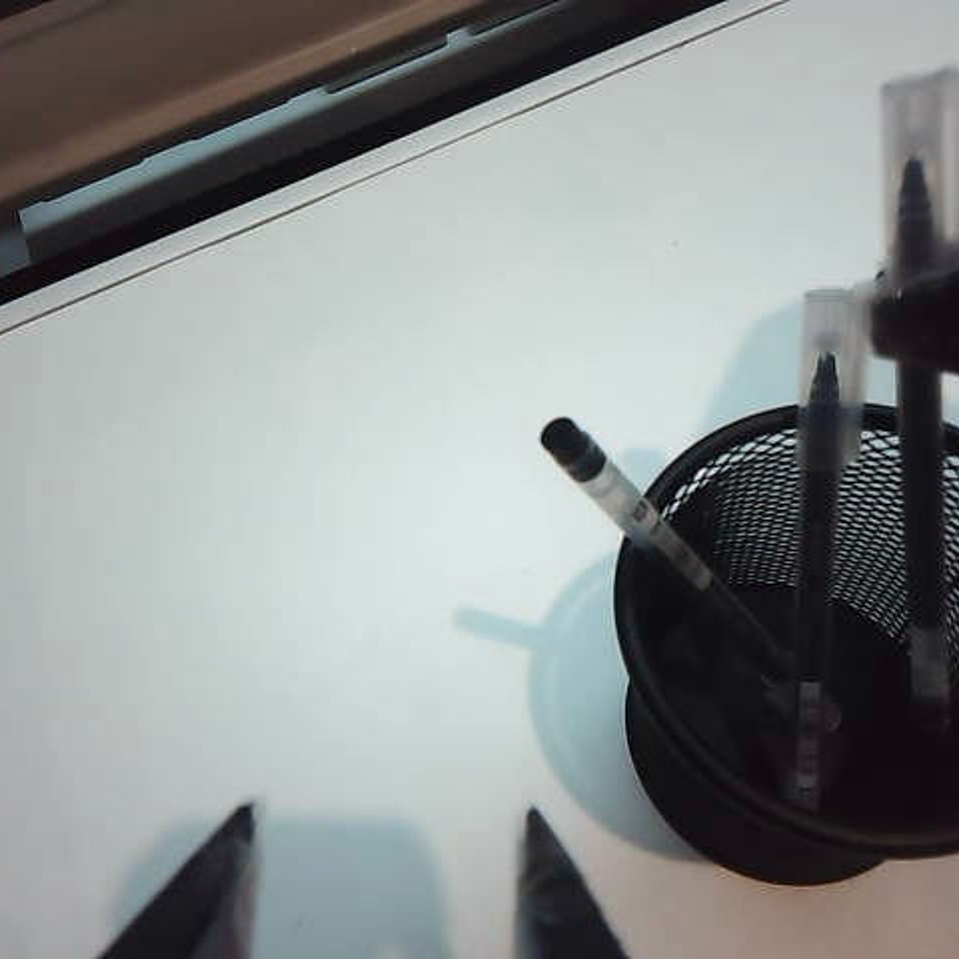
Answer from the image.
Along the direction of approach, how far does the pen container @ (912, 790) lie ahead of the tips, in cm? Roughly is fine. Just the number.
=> 10
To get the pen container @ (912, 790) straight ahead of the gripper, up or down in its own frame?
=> down
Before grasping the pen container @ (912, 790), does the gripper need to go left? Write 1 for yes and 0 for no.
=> 0
